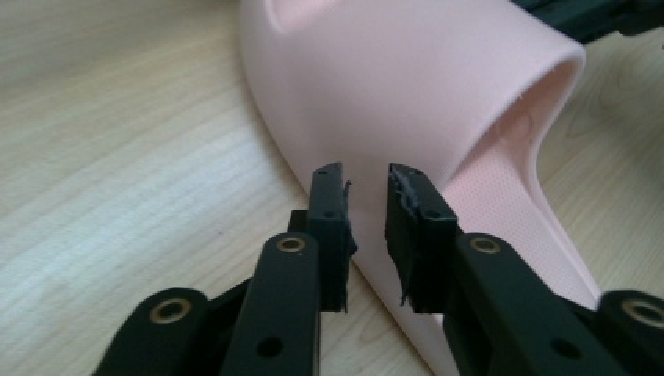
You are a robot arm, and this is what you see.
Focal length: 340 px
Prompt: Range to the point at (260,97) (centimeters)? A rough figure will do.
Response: 15 cm

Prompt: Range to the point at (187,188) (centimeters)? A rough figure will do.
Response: 14 cm

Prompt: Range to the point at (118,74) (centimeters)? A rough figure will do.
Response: 14 cm

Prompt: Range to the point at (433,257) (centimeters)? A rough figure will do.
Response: 8 cm

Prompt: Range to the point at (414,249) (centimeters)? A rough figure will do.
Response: 8 cm

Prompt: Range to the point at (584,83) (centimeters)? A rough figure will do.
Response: 24 cm

